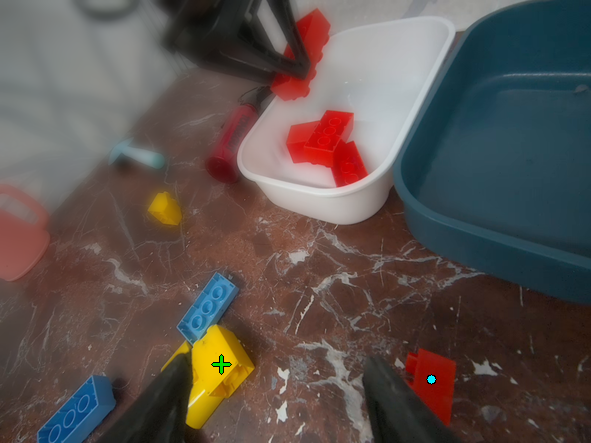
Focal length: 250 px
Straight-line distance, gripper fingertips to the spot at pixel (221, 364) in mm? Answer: Approximately 121 millimetres.
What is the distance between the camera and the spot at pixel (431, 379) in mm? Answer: Approximately 146 millimetres.
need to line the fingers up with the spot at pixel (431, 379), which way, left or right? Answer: Right.
